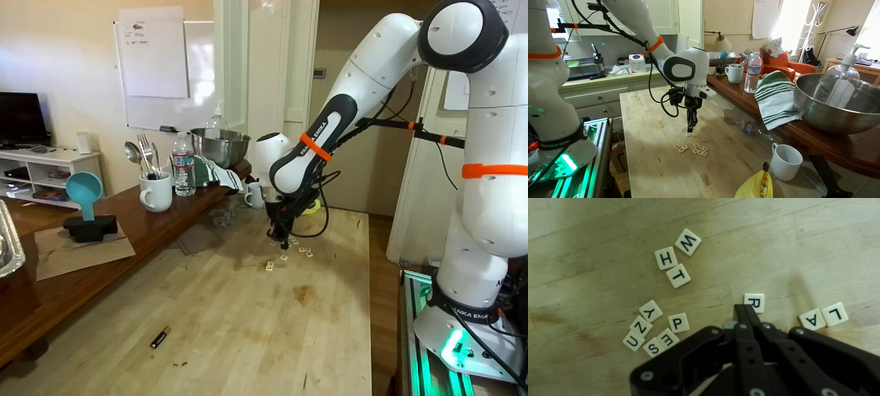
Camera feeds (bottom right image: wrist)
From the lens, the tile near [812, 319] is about 19 cm away.
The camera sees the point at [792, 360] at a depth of 9 cm.
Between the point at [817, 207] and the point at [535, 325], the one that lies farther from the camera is the point at [535, 325].
